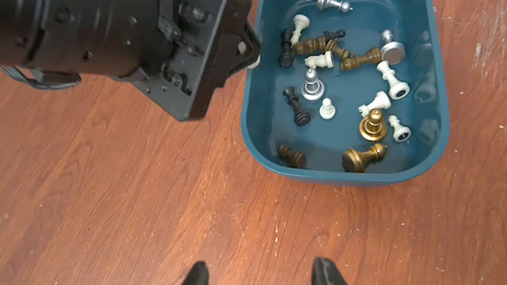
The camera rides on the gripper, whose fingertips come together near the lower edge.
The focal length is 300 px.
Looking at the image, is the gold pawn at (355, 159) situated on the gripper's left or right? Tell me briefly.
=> I'm going with right.
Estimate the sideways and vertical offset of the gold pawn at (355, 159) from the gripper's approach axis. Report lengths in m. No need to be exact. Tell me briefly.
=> Move 0.08 meters to the right and 0.07 meters down.
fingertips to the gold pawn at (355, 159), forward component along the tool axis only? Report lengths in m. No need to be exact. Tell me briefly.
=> Approx. 0.16 meters.
